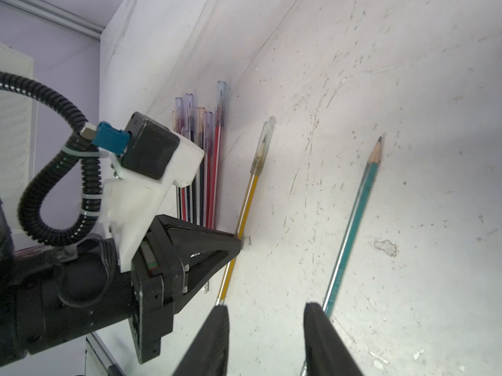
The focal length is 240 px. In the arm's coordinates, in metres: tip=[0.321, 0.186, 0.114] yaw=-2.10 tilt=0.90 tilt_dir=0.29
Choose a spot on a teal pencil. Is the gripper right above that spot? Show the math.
Teal pencil: pixel (374, 158)
Where the gripper would land: (362, 269)
Gap right in the picture ≈ 0.012 m
Gap up in the picture ≈ 0.071 m
Picture right, in the arm's axes = (cos(yaw), sin(yaw)) = (cos(-2.10), sin(-2.10)) = (-0.505, -0.863)
Picture up, in the arm's axes = (-sin(yaw), cos(yaw)) = (0.863, -0.505)
Move = gap right × picture right + gap up × picture up = 0.012 × (-0.505, -0.863) + 0.071 × (0.863, -0.505) = (0.055, -0.046) m
New position = tip + move = (0.321, 0.186) + (0.055, -0.046) = (0.376, 0.140) m
Length of the move = √(0.055² + (-0.046)²) = 0.072 m
Lined up (within 0.02 m)? 0.072 ≥ 0.02, so no
